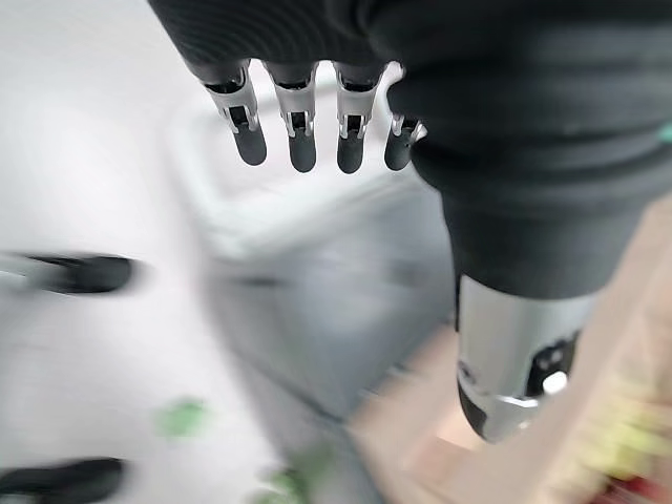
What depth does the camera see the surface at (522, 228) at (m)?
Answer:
Around 0.058 meters
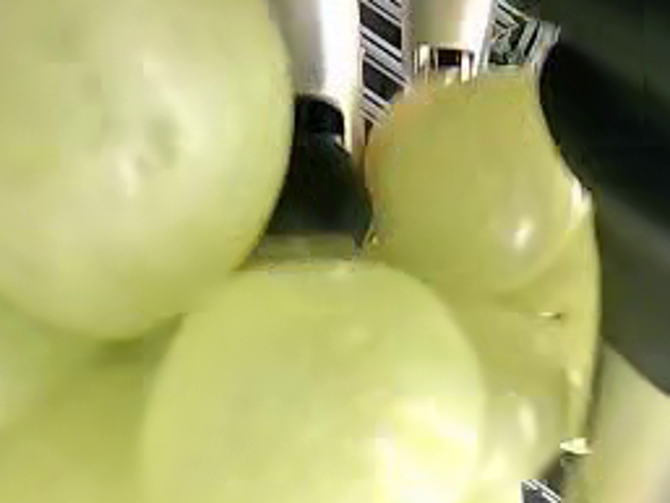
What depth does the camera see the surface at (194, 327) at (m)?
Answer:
Around 0.074 meters
